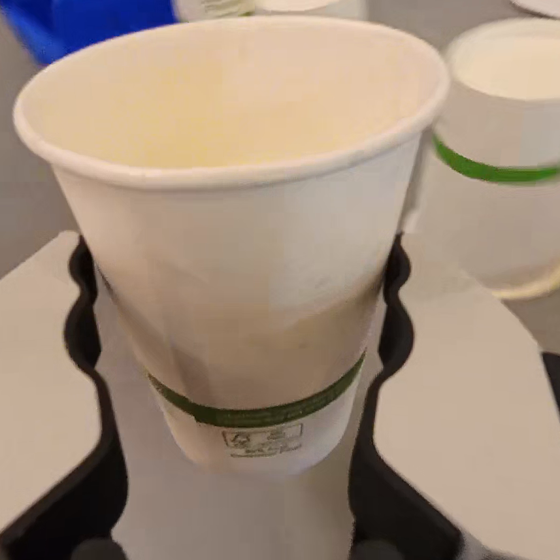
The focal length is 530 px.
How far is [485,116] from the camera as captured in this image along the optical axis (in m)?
0.218

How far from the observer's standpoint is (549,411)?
81 millimetres

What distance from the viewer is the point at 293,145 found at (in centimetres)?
14.6

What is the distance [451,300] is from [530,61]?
166 mm

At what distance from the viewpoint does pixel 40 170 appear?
0.419 m

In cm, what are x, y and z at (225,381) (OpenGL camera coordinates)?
(-1.3, -2.2, -11.7)

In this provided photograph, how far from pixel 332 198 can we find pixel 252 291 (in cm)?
2.3

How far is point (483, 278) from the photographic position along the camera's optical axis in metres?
0.274

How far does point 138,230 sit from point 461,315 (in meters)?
0.060

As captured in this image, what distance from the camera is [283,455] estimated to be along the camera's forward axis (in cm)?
14.2

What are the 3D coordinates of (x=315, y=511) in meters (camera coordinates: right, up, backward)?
(0.014, -0.097, -0.225)

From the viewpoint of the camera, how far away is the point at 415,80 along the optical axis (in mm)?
110

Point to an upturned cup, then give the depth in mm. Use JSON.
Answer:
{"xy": [511, 161], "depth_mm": 225}

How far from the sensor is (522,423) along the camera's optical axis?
7.9 centimetres

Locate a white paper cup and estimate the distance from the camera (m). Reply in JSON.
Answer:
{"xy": [230, 229], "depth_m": 0.086}
